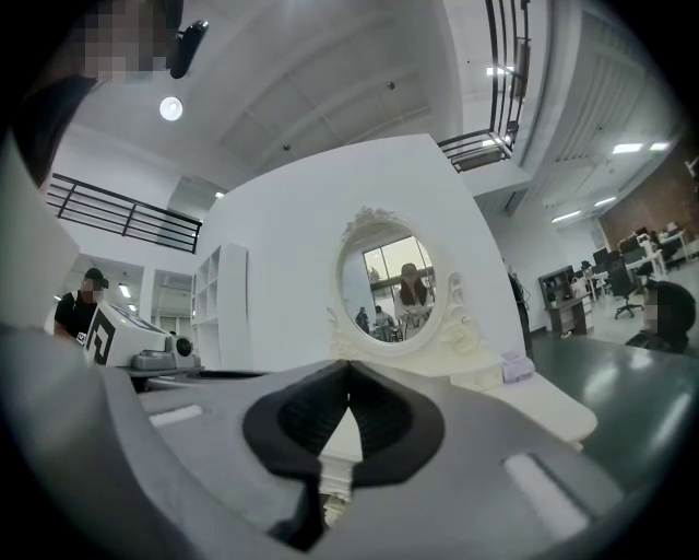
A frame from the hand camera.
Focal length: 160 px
Work out how far the spot at pixel (370, 211) is from the spot at pixel (406, 279). Give it in cm. Answer in JSON.
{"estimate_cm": 38.0}
Work out how far the spot at pixel (407, 219) is from the spot at pixel (403, 302). Give it in cm. Answer in JSON.
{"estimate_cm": 38.4}
Work out how far the spot at pixel (224, 159) is from the spot at pixel (287, 253). Give it in cm. Answer in JSON.
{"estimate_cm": 529.5}
How far does the camera sit from the spot at pixel (407, 219), in cm? Answer in JSON.
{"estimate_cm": 71.5}
Does the spot at pixel (370, 211) lie farther from the camera than the spot at pixel (287, 253)? Answer in JSON.
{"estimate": false}
Of the spot at pixel (224, 159) and the spot at pixel (465, 207), which lies nearer to the camera? Answer in JSON.
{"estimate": "spot at pixel (465, 207)"}
Report the depth value at the spot at pixel (406, 279). Give it in cm. Answer in JSON.
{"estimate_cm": 73.1}
How far away does the spot at pixel (403, 302) sit from the point where this was shot, in cm? Answer in JSON.
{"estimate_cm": 72.2}
